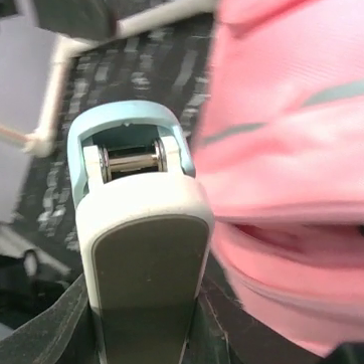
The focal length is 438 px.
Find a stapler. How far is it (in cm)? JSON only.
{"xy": [139, 240], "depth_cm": 9.2}
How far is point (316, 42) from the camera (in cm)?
22.9
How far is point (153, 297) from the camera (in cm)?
11.1
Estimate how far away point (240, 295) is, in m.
0.304
